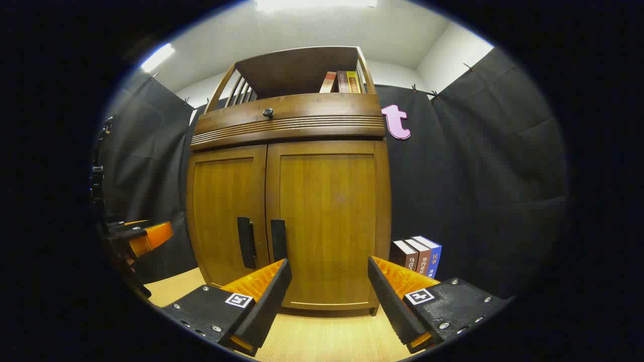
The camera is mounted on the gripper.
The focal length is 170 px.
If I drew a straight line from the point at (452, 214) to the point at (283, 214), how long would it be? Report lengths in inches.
39.5 in
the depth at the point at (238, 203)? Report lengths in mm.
370 mm
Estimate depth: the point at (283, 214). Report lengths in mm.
361 mm
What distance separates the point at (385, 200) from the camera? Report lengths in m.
0.335 m
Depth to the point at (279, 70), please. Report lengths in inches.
23.4 in
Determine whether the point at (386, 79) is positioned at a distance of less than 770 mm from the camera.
no
